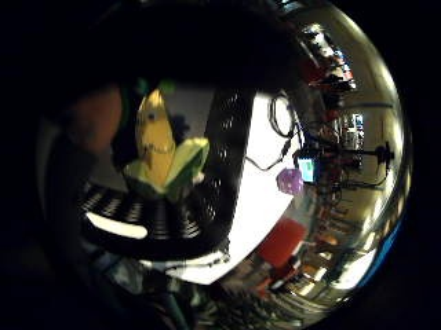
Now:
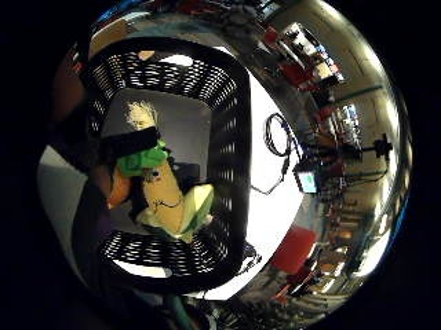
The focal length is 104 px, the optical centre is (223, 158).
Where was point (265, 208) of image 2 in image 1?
[260, 185]
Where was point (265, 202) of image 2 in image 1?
[261, 180]
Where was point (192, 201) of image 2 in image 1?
[184, 151]
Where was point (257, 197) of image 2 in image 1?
[253, 171]
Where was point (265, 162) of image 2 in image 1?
[266, 138]
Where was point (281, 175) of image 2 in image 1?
[281, 155]
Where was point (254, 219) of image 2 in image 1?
[247, 194]
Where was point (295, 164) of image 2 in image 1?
[296, 149]
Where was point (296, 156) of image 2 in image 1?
[298, 141]
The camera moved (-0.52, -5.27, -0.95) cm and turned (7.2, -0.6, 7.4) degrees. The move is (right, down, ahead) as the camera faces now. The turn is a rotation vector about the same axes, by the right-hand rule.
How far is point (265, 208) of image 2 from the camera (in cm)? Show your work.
Match in image 1: (260, 185)
Lens distortion: too large to triangulate
Depth ≈ 28.8 cm
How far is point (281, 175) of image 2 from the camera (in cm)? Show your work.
Match in image 1: (281, 155)
Lens distortion: too large to triangulate
Depth ≈ 33.3 cm
